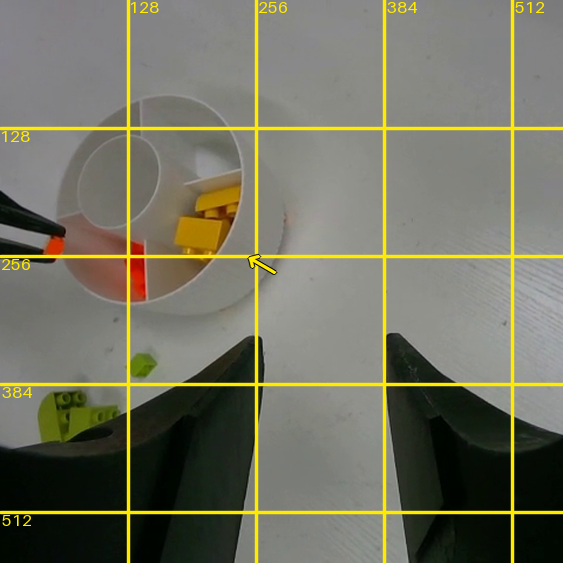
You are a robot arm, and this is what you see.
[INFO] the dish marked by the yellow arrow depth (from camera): 31.0 cm.
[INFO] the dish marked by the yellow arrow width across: 14.4 cm.
